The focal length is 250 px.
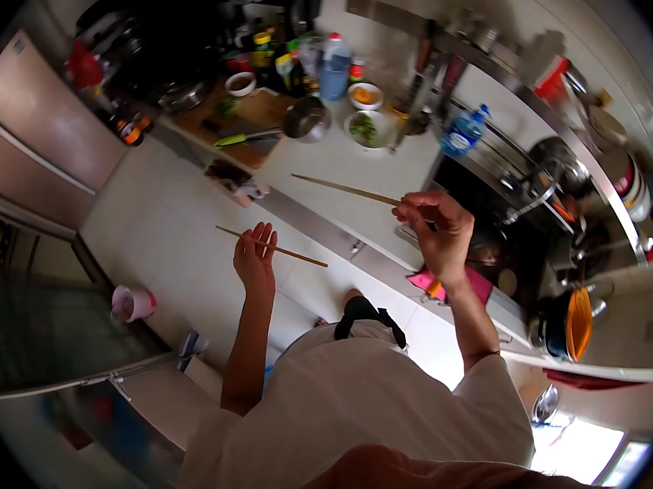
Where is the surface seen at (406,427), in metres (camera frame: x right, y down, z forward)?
(0.083, 0.192, 0.200)

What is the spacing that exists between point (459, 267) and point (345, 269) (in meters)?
1.211

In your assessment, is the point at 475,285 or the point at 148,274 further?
the point at 148,274

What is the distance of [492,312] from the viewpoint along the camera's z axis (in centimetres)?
72.5

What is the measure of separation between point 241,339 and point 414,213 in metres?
0.349

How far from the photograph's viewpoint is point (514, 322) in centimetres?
71.0

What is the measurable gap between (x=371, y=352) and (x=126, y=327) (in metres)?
1.719

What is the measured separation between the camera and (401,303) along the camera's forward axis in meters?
1.487

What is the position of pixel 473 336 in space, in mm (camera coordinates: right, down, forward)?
(240, 153, 340)

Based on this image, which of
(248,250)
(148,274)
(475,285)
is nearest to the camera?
(248,250)

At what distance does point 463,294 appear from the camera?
0.300m

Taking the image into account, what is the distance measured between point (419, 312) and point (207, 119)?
1.526 meters

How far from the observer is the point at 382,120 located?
2.671 feet

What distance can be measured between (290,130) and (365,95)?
32.2 cm

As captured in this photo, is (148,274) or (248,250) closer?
(248,250)

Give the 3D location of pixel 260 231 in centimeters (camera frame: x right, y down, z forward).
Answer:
(-13.3, -2.5, 49.0)

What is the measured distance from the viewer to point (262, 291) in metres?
0.434

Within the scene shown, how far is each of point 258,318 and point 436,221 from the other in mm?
331

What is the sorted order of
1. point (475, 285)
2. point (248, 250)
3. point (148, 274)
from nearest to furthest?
point (248, 250)
point (475, 285)
point (148, 274)

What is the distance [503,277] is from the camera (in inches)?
35.71

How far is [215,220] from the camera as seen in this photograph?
1.982 m

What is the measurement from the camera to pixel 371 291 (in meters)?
1.486
